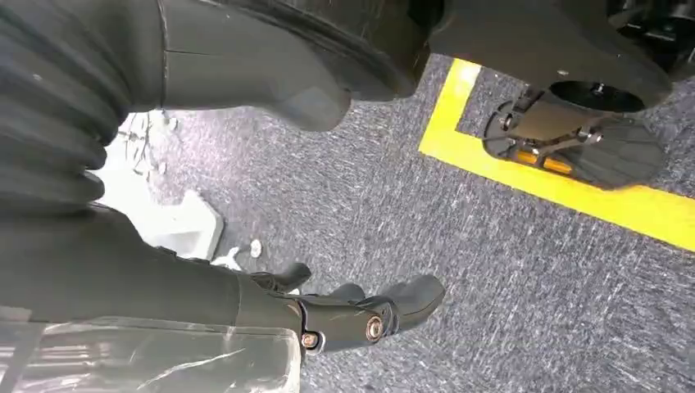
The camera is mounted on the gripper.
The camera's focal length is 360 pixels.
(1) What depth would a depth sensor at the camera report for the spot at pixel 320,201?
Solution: Somewhere near 70.9cm.
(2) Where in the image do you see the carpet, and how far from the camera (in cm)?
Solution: 492,246, 48.0cm
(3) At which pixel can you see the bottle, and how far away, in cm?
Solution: This photo doesn't show any bottle.
